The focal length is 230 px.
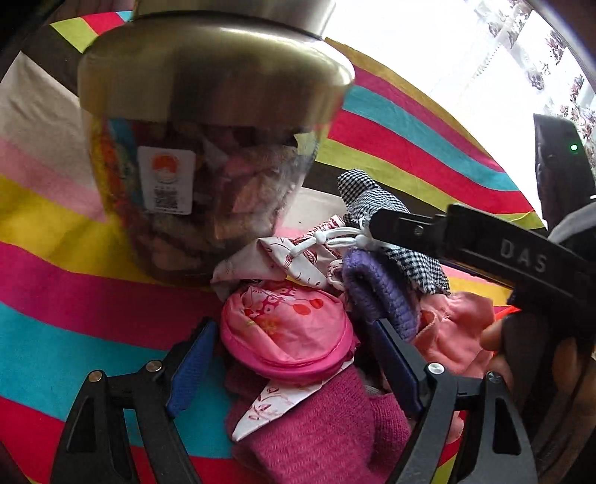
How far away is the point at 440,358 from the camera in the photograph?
0.127 meters

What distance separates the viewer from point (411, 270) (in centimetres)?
10.3

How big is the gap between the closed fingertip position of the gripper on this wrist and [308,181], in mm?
144

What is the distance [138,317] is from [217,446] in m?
0.082

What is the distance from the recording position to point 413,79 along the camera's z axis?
1.035 feet

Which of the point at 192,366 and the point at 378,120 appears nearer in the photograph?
the point at 192,366

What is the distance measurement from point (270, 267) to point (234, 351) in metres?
0.044

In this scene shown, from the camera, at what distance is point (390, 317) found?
0.105 metres

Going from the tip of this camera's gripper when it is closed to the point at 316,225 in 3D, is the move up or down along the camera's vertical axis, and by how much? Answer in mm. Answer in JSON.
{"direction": "up", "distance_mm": 60}

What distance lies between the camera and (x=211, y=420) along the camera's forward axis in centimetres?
9.0

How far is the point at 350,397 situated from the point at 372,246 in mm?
74

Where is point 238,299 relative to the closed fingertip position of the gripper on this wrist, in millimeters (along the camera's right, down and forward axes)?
(-26, -14, -25)

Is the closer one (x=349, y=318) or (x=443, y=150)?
(x=349, y=318)

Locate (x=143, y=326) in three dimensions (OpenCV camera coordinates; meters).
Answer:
(-0.083, 0.039, 0.104)

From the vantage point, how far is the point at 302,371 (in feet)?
0.274

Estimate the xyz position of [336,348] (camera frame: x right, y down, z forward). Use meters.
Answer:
(0.018, 0.039, 0.091)

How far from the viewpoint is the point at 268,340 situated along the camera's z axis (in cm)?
9.0

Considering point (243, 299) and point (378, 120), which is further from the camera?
point (378, 120)

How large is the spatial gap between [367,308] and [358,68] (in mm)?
356

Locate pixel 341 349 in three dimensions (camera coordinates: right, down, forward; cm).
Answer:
(2.0, 4.0, 9.2)

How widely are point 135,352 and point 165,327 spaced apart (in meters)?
0.024

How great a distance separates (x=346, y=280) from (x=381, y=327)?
0.093ft

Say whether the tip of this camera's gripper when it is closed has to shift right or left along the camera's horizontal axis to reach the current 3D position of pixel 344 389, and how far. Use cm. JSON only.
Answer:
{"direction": "right", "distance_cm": 2.4}

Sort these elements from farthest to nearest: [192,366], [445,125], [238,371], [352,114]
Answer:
[445,125] → [352,114] → [238,371] → [192,366]

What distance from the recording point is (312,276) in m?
0.112

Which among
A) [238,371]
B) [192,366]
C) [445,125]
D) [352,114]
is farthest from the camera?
[445,125]

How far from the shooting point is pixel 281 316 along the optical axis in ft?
0.318
